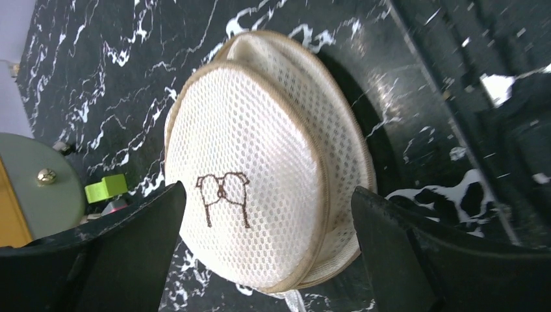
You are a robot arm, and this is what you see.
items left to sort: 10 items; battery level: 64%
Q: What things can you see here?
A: Mesh item with a glasses design, green block, rounded grey object with a knob, black-and-white patterned surface, gripper fingers
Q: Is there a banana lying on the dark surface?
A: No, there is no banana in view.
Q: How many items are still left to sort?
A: There are 10 items left to sort.
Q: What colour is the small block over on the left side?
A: The small block is bright green.
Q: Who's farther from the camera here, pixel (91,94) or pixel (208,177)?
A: pixel (91,94)
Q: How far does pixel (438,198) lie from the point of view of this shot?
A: 5.9 inches
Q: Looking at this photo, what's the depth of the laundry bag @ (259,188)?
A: 6.7 inches
